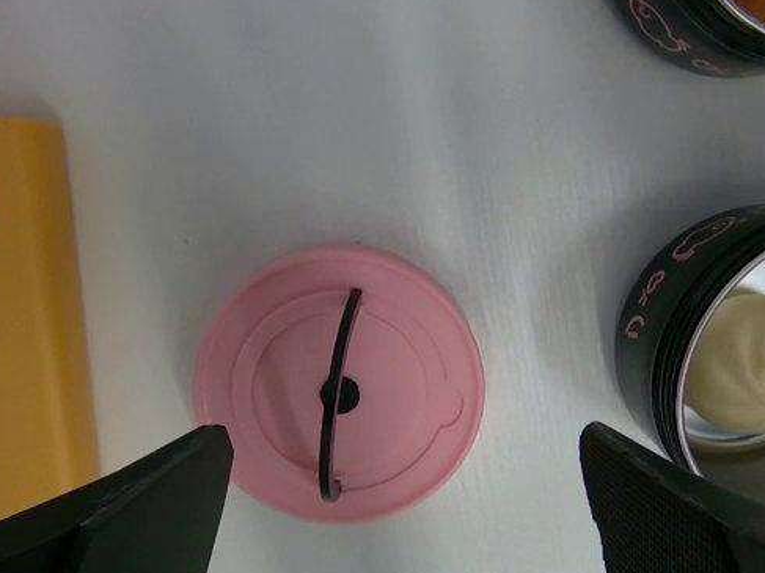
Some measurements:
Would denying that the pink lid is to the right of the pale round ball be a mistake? no
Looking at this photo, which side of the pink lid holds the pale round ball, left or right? right
